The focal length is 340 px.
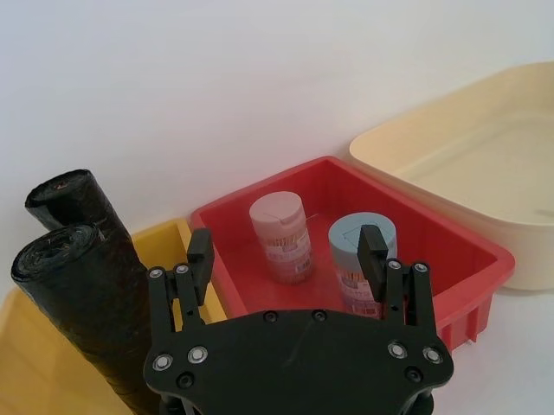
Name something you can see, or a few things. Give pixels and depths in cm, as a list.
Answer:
- garbage bag (79, 298): 17.3 cm
- slimmer roll (70, 194): 24.6 cm

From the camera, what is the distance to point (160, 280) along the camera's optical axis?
144mm

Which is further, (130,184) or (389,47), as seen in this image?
(389,47)

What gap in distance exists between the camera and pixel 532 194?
0.386 m

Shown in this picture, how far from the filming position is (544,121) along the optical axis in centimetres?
50.5

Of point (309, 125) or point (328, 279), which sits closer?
point (328, 279)

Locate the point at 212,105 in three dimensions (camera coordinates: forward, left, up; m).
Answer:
(0.345, 0.065, 0.105)

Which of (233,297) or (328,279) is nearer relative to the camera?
(233,297)

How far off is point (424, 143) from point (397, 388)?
1.501 feet

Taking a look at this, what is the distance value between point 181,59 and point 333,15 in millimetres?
178

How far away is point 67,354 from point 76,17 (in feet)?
1.029

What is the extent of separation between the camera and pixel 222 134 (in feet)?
1.180

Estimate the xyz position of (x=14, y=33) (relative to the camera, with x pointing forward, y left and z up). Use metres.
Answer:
(0.255, 0.198, 0.132)

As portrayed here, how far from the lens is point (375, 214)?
0.273 meters

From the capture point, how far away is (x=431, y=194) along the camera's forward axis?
0.951 feet

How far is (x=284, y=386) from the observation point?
0.317 feet

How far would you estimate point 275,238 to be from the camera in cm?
31.3

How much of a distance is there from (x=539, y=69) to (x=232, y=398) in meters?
0.622
